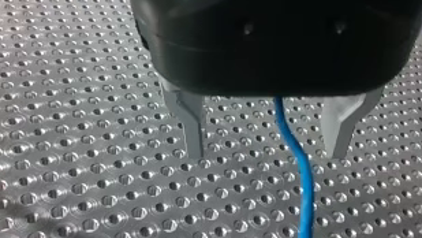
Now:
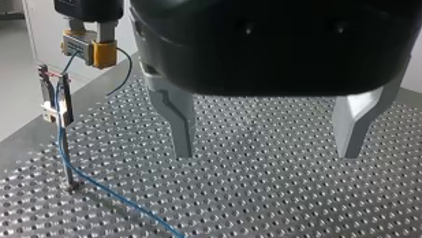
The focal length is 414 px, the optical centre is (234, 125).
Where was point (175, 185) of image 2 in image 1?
[55, 121]
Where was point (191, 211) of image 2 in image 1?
[82, 166]
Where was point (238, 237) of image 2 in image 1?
[170, 212]
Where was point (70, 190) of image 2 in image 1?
out of view
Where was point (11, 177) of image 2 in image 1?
out of view
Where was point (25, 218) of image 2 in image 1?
out of view
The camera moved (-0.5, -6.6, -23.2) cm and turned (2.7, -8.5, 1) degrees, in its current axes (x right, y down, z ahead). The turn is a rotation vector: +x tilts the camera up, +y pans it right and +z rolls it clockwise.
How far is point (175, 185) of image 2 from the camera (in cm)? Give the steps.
In image 1: (55, 121)
Lens distortion: small
With the camera's turn undone = (55, 121) rotated by (-2.7, 8.5, -1) degrees = (124, 143)
Parallax in x = 124 - 175 = -51 px
Pixels from centre = 124 - 234 = -110 px
Depth = (focal length · move right - pixels from centre · move ahead) / parallax = (414 · (-0.5) - (-110) · (-23.2)) / (-51) = (-207 - 2552) / (-51) = -2759 / (-51) = 54.1 cm
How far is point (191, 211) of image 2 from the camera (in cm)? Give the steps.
In image 1: (82, 166)
Lens distortion: small
With the camera's turn undone = (82, 166) rotated by (-2.7, 8.5, -1) degrees = (149, 186)
Parallax in x = 149 - 191 = -42 px
Pixels from centre = 149 - 234 = -85 px
Depth = (focal length · move right - pixels from centre · move ahead) / parallax = (414 · (-0.5) - (-85) · (-23.2)) / (-42) = (-207 - 1972) / (-42) = -2179 / (-42) = 51.9 cm
